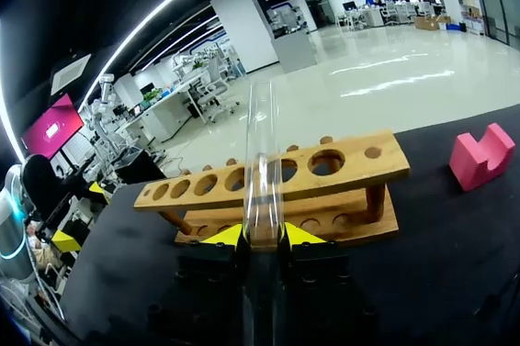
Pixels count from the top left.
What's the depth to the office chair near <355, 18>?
~4207 mm
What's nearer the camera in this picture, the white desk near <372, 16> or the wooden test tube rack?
The wooden test tube rack
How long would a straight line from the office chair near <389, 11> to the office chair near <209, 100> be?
~5725 mm
